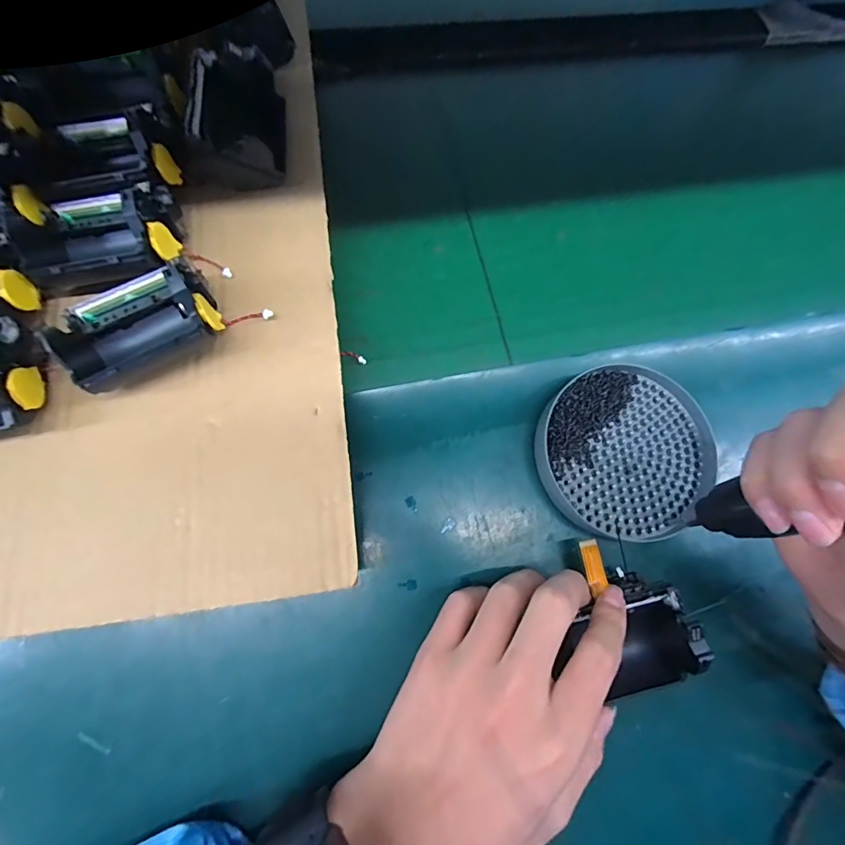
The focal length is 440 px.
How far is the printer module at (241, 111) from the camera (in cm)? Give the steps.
Opposite edges: (232, 43), (232, 163)
Real span ≈ 7.2 cm
Span in pixels = 163 - 43 = 120 px
Distance = focal length * real span / span in pixels = 440 * 7.2 / 120 = 26.4 cm
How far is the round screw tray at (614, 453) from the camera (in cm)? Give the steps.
Opposite edges: (534, 453), (717, 453)
Real span ≈ 12.0 cm
Span in pixels = 717 - 534 = 183 px
Distance = focal length * real span / span in pixels = 440 * 12.0 / 183 = 28.9 cm
